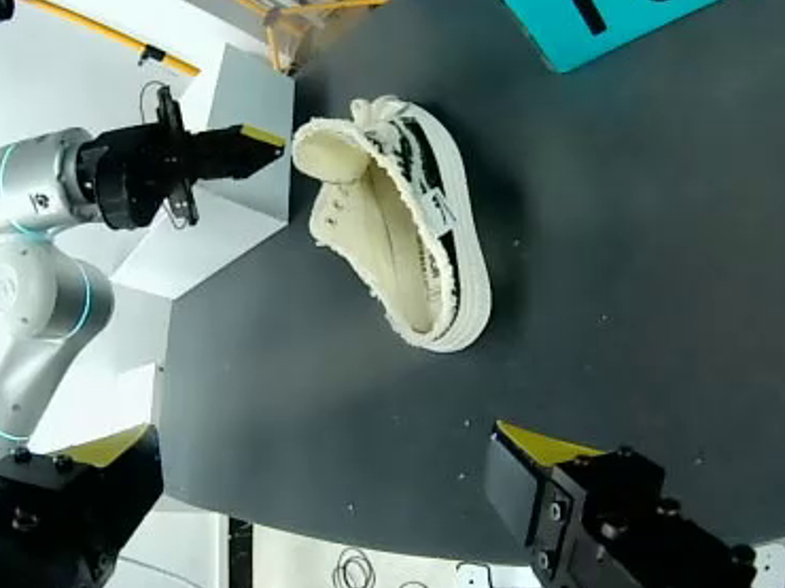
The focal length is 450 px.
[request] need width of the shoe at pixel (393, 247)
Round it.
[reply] 0.13 m.
